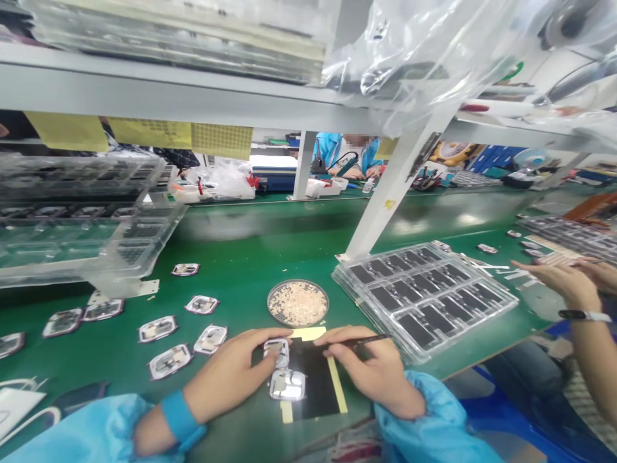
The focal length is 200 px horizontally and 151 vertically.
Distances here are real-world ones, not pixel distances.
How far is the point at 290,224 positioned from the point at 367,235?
0.301 m

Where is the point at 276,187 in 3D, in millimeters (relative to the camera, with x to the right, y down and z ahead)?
(-137, -245, 838)

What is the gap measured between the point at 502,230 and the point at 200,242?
3.570 ft

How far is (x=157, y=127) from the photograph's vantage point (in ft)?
1.602

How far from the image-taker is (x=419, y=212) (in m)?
1.360

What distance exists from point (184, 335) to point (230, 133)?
2.081 ft

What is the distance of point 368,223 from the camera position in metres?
0.427

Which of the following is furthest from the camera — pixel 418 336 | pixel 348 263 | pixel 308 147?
pixel 308 147

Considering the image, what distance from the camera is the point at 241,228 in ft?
2.050

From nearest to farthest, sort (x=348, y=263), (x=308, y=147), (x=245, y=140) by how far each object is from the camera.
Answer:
1. (x=348, y=263)
2. (x=245, y=140)
3. (x=308, y=147)

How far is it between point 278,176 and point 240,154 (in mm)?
230

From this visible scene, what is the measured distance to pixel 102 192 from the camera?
1.307ft

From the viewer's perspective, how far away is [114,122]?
0.446 metres

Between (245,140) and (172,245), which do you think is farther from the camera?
(245,140)

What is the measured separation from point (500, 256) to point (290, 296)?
2.233 feet

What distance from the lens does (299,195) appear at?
0.791m

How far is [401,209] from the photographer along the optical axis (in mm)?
1241

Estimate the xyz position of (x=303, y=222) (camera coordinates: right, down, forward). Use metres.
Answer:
(-0.017, -0.042, 0.697)

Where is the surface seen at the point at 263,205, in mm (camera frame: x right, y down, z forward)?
(-184, -142, 809)

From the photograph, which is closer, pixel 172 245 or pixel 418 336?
pixel 418 336

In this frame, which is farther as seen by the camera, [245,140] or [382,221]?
[245,140]

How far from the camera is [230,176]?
648 mm

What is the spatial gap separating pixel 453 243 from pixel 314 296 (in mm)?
557
